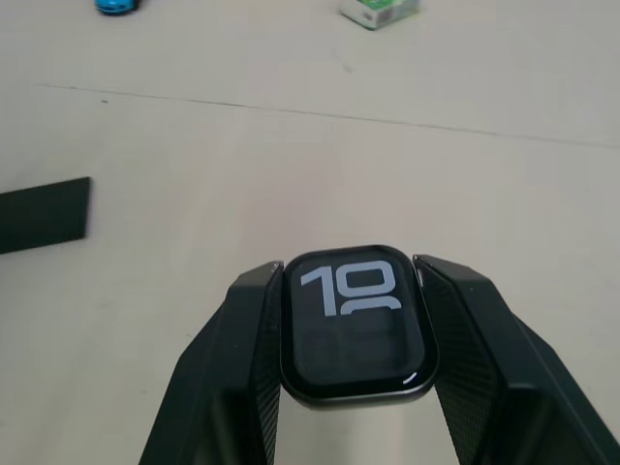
Q: Which is the more faraway one, the spot at pixel <341, 319> or the spot at pixel <194, 362>?
A: The spot at pixel <341, 319>.
Q: How far back from the lens is the spot at pixel <468, 316>? Roughly is fine.
A: 67 millimeters.
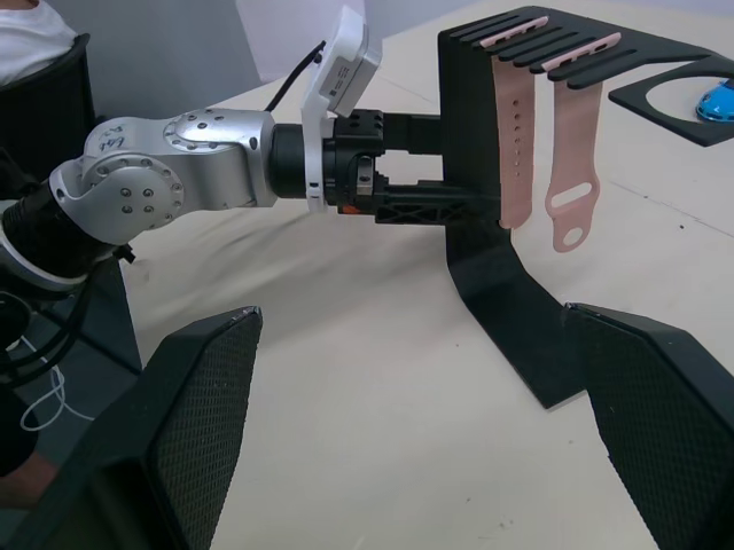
Q: Which is the more faraway one, the spot at pixel <244, 254> or the spot at pixel <499, 141>?
A: The spot at pixel <244, 254>.
Q: How far back from the lens is the spot at pixel <219, 402>? Roughly is fine.
A: 76 millimeters.
